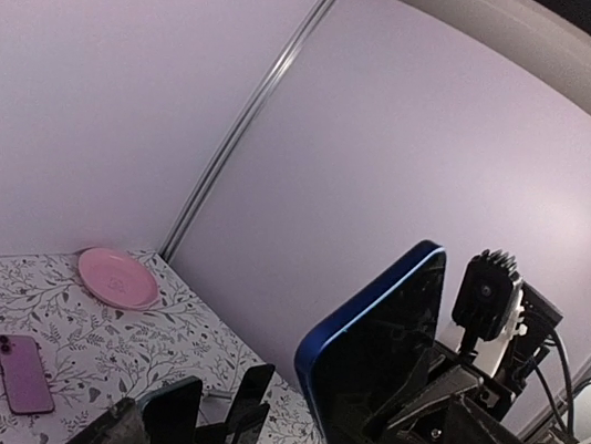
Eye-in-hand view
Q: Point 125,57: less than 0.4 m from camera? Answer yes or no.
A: no
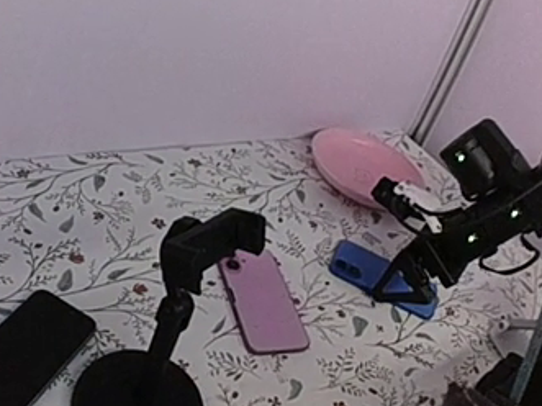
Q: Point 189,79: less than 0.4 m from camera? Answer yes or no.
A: no
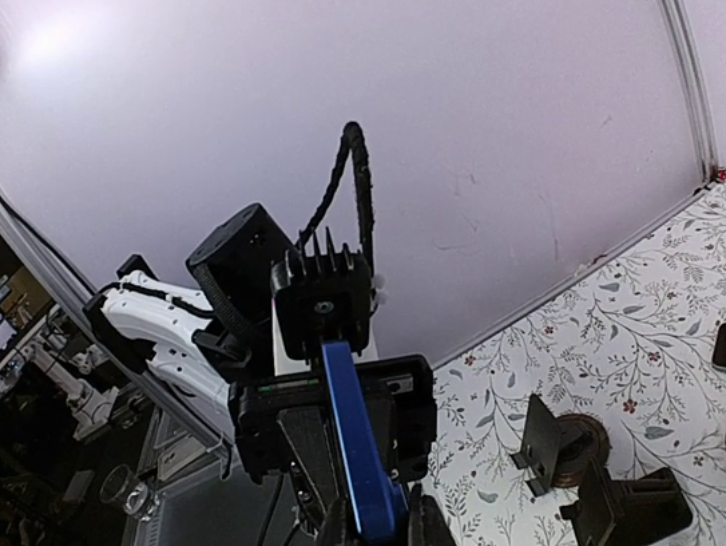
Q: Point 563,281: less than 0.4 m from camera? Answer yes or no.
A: no
